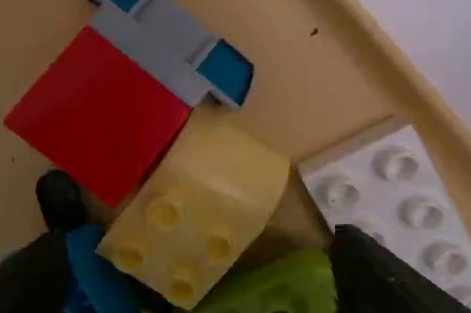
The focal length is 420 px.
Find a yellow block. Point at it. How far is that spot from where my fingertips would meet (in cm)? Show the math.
Where the fingertips would meet: at (201, 251), depth ≈ 9.5 cm
Yellow block: at (205, 196), depth ≈ 10.5 cm
Forward = object depth - fingertip depth = 10.5 - 9.5 = 1.0 cm
Right of the fingertips ≈ 0.1 cm
Down from the fingertips ≈ -1.0 cm
Total distance = √(forward² + right² + down²) = √(1.0² + 0.1² + (-1.0)²) = 1.4 cm
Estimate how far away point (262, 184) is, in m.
0.107
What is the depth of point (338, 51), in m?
0.111
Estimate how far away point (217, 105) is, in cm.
11.3
